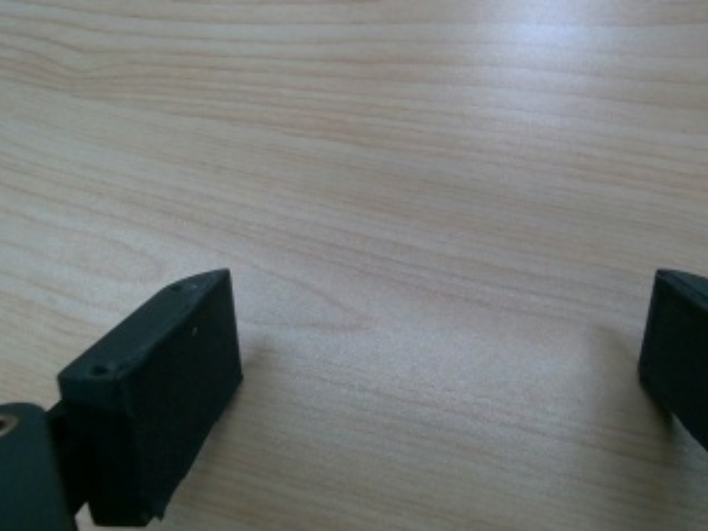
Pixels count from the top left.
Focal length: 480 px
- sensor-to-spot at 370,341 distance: 10.5cm.
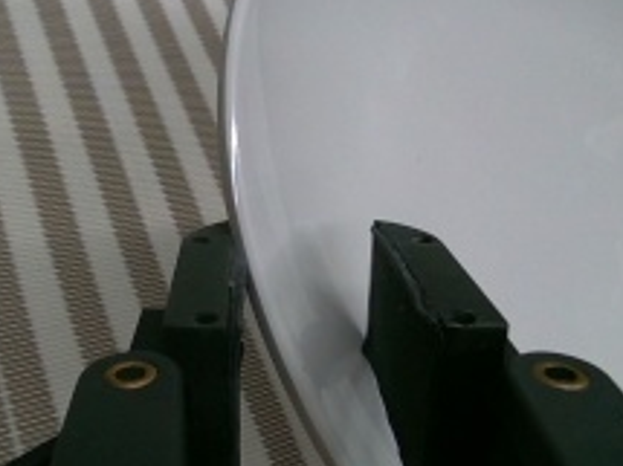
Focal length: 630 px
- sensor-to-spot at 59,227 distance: 19.9cm.
